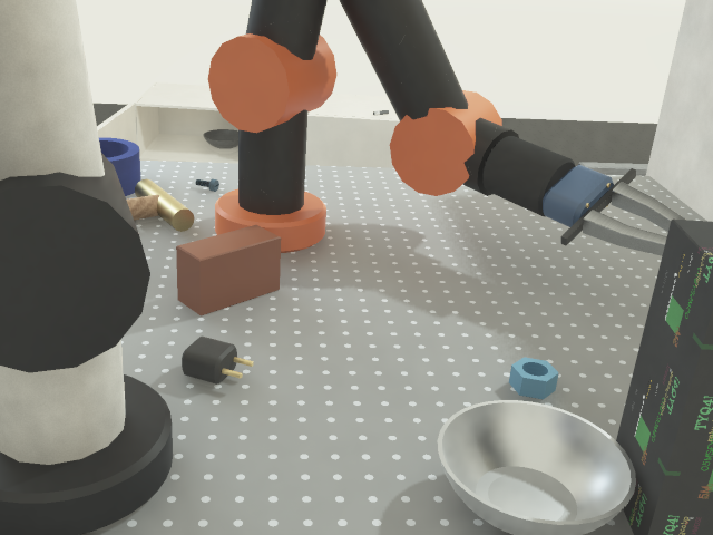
Question: Depth of the charger @ [212, 360] from the viewer?
[1] 0.24 m
[2] 0.62 m
[3] 0.15 m
[4] 0.39 m
Answer: 2

Question: I want to know how far the surface at [365, 389] is from the camera.
[1] 1.57 m
[2] 0.64 m
[3] 0.41 m
[4] 1.00 m
Answer: 2

Question: Quick check: how far is the charger @ [212, 360] from the nut @ [534, 378]?
[1] 0.25 m
[2] 0.05 m
[3] 0.03 m
[4] 0.12 m
Answer: 1

Question: Let me check the distance from the block @ [227, 269] to the bowl @ [535, 468].
[1] 0.17 m
[2] 1.23 m
[3] 0.63 m
[4] 0.32 m
Answer: 4

Question: how far is the surface at [215, 190] from the surface at [192, 156] in real life
[1] 0.72 m
[2] 1.24 m
Answer: 2

Question: Along the camera's viewing axis, how much farther is the block @ [227, 269] than the bowl @ [535, 468]?
[1] 0.17 m
[2] 0.12 m
[3] 0.25 m
Answer: 1

Question: What's the distance from my viewpoint to the surface at [98, 480]?
[1] 0.79 m
[2] 0.47 m
Answer: 2

